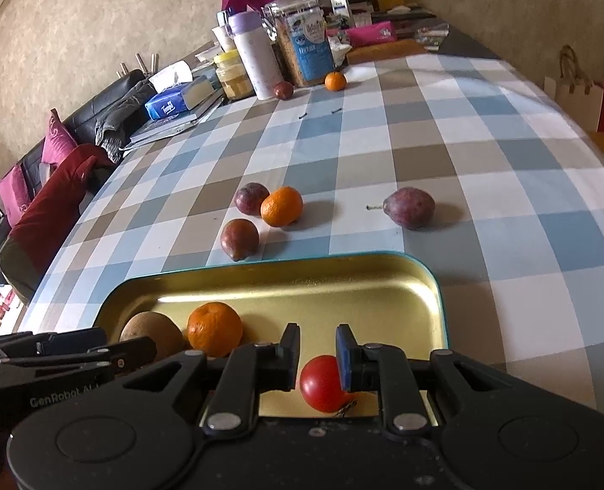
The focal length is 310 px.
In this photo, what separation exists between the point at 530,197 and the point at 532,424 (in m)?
0.26

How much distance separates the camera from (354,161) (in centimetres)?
34.8

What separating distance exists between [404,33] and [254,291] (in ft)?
2.78

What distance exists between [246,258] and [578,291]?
0.29m

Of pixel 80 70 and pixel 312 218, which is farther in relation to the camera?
pixel 80 70

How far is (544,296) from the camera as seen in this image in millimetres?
176

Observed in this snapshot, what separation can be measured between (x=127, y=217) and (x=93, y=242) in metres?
0.08

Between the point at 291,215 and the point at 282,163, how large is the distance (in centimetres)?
12.8

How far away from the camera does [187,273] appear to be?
0.26 meters

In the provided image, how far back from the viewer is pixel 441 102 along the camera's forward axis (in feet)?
1.28

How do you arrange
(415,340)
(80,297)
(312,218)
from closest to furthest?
(415,340) → (312,218) → (80,297)

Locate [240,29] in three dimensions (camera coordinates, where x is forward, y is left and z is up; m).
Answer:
(0.480, 0.119, 0.397)

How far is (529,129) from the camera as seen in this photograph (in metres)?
0.30

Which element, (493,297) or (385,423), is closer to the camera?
(385,423)

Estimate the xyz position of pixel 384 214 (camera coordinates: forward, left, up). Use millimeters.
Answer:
(278, -74, 27)

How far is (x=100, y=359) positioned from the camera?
0.14m

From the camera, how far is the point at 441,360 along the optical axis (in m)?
0.08

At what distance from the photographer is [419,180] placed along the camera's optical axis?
293mm

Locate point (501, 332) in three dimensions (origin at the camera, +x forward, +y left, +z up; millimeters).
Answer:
(173, -131, -58)

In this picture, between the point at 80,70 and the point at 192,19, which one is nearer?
the point at 192,19

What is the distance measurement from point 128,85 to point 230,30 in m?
1.50

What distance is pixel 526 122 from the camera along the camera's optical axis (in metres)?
0.31

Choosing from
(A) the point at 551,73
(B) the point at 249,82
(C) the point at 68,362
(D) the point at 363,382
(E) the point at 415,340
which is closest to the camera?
(D) the point at 363,382
